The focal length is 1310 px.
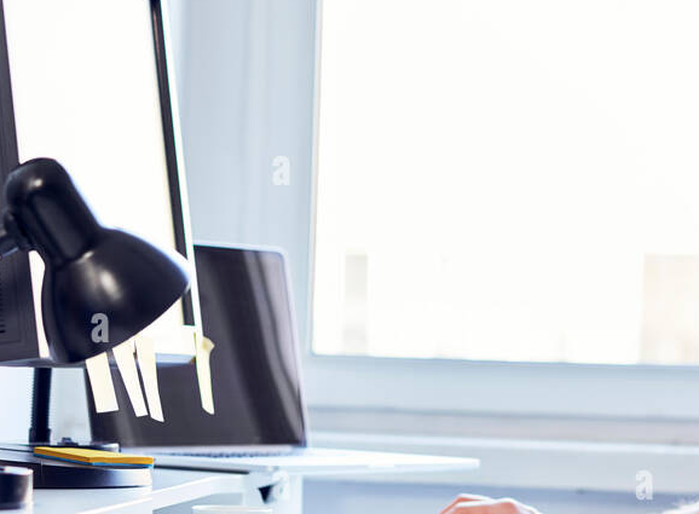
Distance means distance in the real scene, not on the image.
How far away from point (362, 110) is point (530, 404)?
0.55m

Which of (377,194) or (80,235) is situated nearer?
(80,235)

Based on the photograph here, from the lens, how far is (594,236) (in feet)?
6.84

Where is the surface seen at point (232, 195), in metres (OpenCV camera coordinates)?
(-0.19, -0.10, 2.16)

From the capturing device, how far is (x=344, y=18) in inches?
86.2

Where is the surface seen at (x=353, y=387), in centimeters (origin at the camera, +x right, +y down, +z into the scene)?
(1, 21, 210)

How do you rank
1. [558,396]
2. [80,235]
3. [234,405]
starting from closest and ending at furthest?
[80,235] → [234,405] → [558,396]

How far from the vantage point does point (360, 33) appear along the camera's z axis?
2.18 meters

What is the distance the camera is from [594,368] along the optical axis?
6.69 feet

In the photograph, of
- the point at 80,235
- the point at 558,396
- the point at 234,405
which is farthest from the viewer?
the point at 558,396

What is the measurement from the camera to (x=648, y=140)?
2094mm

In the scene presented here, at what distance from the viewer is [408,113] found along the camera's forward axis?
215 centimetres

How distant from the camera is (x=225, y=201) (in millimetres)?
2156

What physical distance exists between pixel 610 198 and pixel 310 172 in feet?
1.59

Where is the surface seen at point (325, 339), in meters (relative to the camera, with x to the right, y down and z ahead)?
(-0.04, 0.13, 2.14)

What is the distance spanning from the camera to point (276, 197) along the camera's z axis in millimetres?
2151

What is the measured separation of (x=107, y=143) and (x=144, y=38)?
8.5 inches

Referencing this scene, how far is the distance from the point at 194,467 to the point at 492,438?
812 millimetres

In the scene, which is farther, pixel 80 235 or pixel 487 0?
pixel 487 0

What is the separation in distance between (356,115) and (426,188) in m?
0.17

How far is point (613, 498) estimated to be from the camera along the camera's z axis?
1.91 metres

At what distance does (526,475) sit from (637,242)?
0.43 meters

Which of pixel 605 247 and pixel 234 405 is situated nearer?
pixel 234 405
